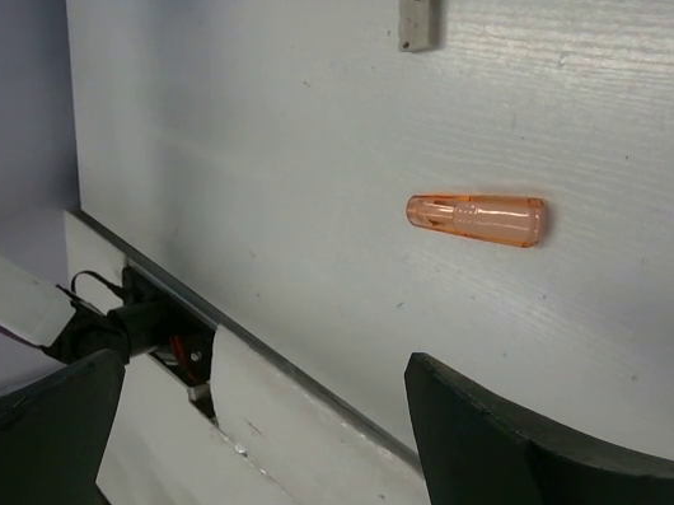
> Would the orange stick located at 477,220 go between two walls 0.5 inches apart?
No.
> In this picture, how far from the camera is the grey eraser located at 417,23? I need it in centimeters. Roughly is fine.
29 centimeters.
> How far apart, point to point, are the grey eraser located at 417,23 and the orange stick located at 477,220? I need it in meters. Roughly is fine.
0.12 meters.
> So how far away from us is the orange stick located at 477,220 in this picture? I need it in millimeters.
288 millimeters.
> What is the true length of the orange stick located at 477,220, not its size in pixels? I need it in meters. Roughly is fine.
0.09 meters.
